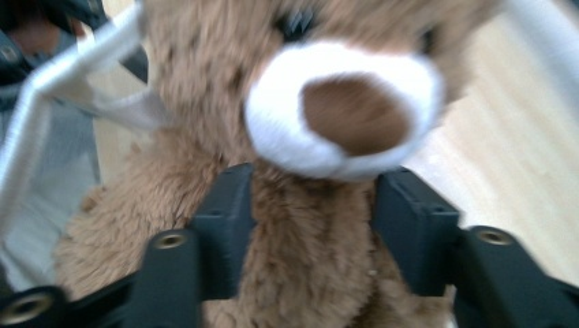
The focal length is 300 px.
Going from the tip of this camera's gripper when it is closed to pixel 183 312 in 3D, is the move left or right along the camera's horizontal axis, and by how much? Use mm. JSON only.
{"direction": "left", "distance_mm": 26}

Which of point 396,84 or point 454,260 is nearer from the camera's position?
point 454,260

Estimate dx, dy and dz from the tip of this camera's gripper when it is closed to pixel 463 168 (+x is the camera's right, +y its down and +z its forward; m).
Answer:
(0.173, -0.001, 0.195)

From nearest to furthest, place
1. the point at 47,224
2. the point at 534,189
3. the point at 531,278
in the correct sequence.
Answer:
1. the point at 531,278
2. the point at 534,189
3. the point at 47,224

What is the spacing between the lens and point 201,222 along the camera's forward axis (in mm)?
72

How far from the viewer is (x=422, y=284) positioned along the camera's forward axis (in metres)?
0.08

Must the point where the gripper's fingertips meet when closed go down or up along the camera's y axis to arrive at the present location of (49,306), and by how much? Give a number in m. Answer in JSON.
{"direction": "down", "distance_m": 0.019}

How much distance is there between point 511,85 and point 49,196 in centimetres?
56.9

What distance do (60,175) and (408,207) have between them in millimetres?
436

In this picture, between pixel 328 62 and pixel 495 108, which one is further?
pixel 495 108

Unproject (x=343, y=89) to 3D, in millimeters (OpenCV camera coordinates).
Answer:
(20, -27, 106)

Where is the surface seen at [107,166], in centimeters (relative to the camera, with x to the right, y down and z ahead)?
(-18.2, 0.2, 29.6)

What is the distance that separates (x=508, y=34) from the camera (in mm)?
380

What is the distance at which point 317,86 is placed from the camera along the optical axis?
0.11m

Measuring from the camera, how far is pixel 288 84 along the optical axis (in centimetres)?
11.1

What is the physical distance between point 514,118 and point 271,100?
0.34 m

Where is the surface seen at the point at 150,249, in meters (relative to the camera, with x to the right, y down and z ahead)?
(-0.030, 0.018, 0.064)

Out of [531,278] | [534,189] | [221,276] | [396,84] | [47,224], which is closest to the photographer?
[531,278]

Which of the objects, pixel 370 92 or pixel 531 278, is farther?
pixel 370 92

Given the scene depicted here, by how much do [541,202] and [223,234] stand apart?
1.150 feet

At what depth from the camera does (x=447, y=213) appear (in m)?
0.07

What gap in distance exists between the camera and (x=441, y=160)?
0.31m

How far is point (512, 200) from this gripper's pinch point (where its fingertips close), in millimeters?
285

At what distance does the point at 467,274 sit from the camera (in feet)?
0.21

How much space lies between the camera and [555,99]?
344 mm

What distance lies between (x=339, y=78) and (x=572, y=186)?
1.120 ft

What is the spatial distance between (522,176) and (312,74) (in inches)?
12.19
